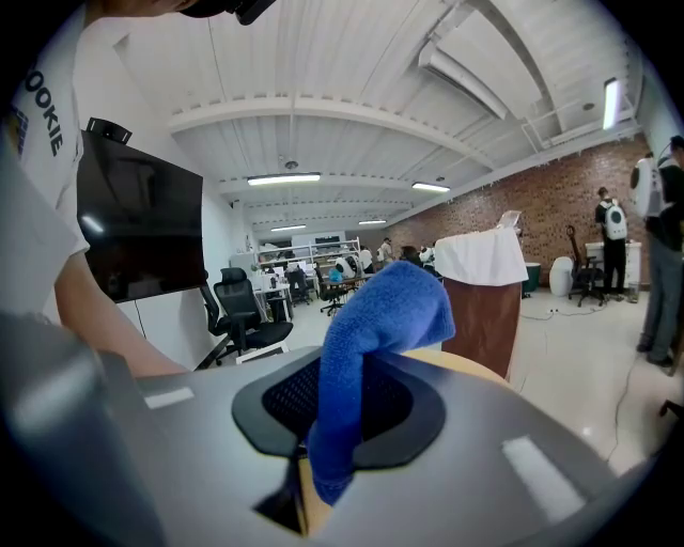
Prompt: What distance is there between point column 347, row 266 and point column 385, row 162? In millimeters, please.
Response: 2156 millimeters or so.

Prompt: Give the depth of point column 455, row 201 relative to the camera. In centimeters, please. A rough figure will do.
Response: 361 centimeters from the camera.

